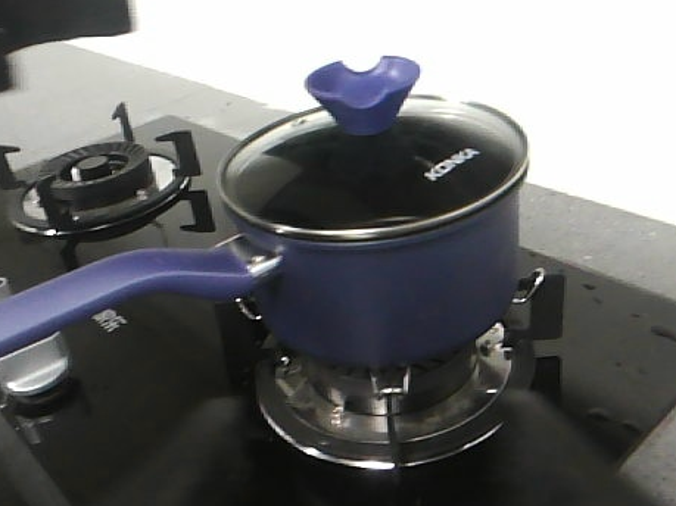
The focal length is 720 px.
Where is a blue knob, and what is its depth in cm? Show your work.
Position in the image: (363, 100)
Edge pixels: (319, 102), (408, 91)
Size in pixels = √((408 - 319)² + (102 - 91)²) = 90 px
Physical size ≈ 4.7 cm
Depth = focal length · physical size / size in pixels = 720 · 4.7 / 90 = 37.6 cm
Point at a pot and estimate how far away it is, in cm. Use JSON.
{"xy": [395, 233], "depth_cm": 33.0}
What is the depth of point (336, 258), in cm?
34.1
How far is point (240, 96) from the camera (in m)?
0.99
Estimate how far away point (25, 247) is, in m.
0.67
